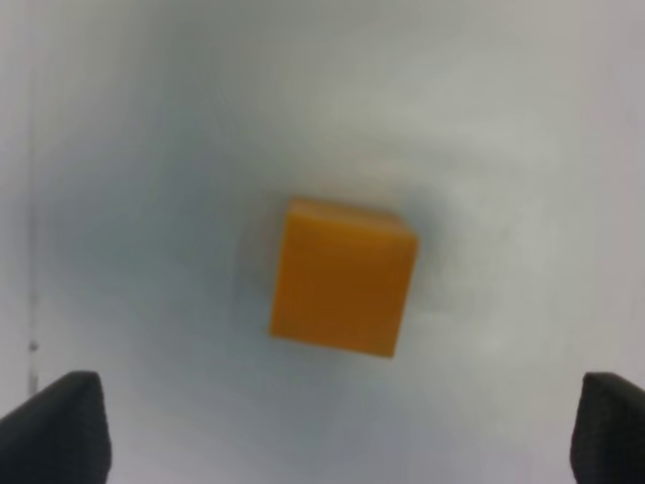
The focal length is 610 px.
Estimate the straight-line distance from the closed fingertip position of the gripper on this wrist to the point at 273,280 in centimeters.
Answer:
13.9

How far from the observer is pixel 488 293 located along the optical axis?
256 mm

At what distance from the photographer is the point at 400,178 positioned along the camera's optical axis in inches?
9.75

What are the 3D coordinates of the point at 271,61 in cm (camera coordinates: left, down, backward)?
(2.2, -7.2, -23.9)

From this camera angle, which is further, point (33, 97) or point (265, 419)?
point (265, 419)

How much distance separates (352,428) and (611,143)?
0.525ft

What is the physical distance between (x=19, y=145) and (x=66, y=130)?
2.1 cm

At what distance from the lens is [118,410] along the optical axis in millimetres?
275

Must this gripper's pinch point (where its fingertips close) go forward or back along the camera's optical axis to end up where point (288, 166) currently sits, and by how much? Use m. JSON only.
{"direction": "forward", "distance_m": 0.125}

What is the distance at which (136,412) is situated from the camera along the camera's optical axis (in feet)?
0.90

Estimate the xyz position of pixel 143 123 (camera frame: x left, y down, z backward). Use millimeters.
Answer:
(74, -49, -246)

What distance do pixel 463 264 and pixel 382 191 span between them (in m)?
0.05

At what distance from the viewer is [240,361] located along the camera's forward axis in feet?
0.88

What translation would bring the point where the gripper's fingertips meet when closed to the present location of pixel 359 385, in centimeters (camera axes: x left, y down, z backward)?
(-1.0, 3.1, -14.4)

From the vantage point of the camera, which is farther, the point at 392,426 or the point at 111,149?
the point at 392,426

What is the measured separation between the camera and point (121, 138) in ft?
0.81

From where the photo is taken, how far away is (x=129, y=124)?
0.25m

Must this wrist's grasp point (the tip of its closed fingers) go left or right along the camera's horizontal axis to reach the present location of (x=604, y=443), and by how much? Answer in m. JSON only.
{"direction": "right", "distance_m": 0.047}

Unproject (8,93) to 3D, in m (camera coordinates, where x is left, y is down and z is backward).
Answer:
(0.127, -0.061, -0.245)

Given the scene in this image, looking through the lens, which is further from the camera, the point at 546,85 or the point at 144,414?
the point at 144,414

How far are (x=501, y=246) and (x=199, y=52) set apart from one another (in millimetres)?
143

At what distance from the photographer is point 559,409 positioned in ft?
0.87

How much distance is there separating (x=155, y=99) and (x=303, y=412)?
14.7 cm

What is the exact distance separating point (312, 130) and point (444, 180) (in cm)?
5.7

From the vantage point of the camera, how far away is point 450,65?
0.785 ft
